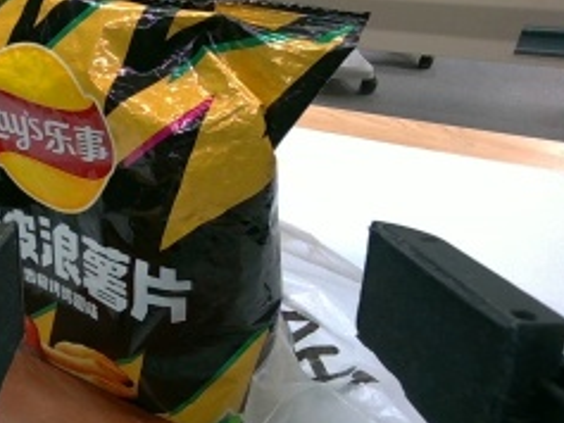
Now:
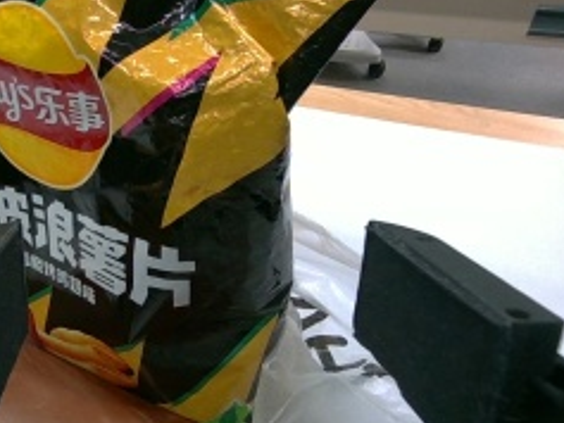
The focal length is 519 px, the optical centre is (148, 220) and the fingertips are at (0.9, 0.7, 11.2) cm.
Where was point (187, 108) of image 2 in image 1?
[183, 144]
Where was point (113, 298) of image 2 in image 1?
[114, 314]
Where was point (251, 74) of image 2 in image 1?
[241, 115]
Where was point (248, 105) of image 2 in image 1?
[239, 143]
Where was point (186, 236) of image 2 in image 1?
[183, 258]
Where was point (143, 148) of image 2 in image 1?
[144, 178]
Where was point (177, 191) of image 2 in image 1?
[174, 217]
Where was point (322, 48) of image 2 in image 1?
[305, 93]
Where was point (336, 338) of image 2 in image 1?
[328, 348]
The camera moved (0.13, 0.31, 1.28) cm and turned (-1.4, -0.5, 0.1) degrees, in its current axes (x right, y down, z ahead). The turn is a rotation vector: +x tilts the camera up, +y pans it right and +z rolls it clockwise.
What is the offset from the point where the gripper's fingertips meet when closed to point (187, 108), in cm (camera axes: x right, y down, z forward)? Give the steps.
In image 1: (183, 144)
Lens distortion: small
Without the rotation = (183, 144) rotated by (1.4, 0.5, -0.1) degrees = (188, 131)
Shift in y = 131 - 108 = 23 px
Pixels from centre = 131 - 220 = -89 px
Depth = (focal length * move down - pixels from centre * move ahead) / shift = (519 * 0.31 - (-89) * 1.28) / 23 = (160.89 - (-113.92)) / 23 = 274.81 / 23 = 11.9 cm
Right of the camera = (x - centre x) * depth / focal length = (187 - 148) * 11.9 / 519 = 0.9 cm
Down from the camera = (y - centre y) * depth / focal length = (108 - 220) * 11.9 / 519 = -2.6 cm
From the fingertips = (right, down, depth) - fingertips = (0.9, -2.6, 11.9) - (0.9, 0.7, 11.2) = (0.0, -3.3, 0.7) cm
Between the fingers? no
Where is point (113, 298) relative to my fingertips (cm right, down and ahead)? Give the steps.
In image 1: (114, 314)
Lens distortion: small
Without the rotation = (114, 314) rotated by (1.4, 0.5, -0.1) degrees = (119, 301)
Shift in x = 119 - 113 = 6 px, too small to triangulate
Estimated depth ~ 16.5 cm
Right of the camera = (x - centre x) * depth / focal length = (113 - 148) * 16.5 / 519 = -1.1 cm
Down from the camera = (y - centre y) * depth / focal length = (298 - 220) * 16.5 / 519 = 2.5 cm
From the fingertips = (right, down, depth) - fingertips = (-1.1, 2.5, 16.5) - (0.9, 0.7, 11.2) = (-2.0, 1.8, 5.3) cm
Between the fingers? no
